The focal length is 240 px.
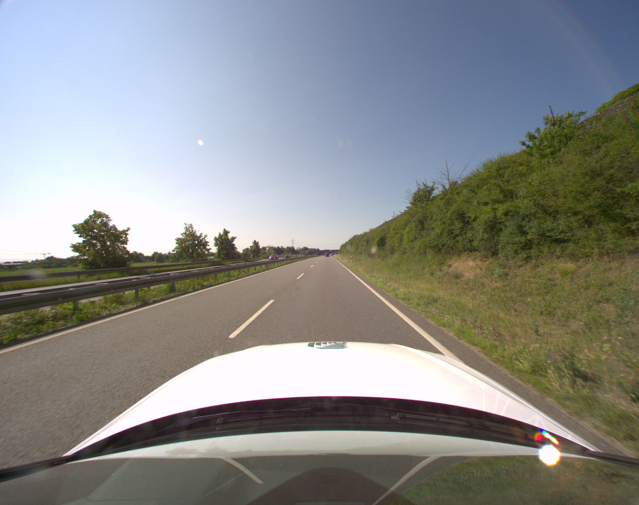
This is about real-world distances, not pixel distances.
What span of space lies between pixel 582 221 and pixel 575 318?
4091 millimetres

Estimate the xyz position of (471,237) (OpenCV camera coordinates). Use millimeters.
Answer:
(6377, -596, 10350)

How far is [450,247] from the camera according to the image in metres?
13.4

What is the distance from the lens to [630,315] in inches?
172

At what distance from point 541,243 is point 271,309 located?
8.89 m

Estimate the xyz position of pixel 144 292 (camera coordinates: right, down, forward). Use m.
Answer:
(-7.19, 1.64, 9.59)

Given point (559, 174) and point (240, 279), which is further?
point (240, 279)

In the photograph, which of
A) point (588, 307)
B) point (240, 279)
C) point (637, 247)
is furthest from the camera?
point (240, 279)

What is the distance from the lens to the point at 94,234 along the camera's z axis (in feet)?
75.5

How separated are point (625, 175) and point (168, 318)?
11.5 m

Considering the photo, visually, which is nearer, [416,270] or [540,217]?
[540,217]

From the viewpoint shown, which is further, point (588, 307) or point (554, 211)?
point (554, 211)

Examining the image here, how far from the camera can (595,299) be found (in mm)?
5142

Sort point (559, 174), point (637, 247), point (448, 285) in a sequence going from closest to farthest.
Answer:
point (637, 247) < point (559, 174) < point (448, 285)

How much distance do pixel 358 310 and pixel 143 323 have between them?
505 cm

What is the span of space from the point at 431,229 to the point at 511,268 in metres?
8.83

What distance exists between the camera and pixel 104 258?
22.2 metres

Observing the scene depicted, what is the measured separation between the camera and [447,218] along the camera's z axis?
13.4 meters

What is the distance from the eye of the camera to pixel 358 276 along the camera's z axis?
15.2 m

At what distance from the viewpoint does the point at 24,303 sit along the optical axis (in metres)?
5.04

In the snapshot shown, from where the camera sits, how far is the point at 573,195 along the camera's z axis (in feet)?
21.6

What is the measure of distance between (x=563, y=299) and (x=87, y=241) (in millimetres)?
31840

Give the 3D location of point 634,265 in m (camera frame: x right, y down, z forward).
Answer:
(6.88, 0.32, 5.30)
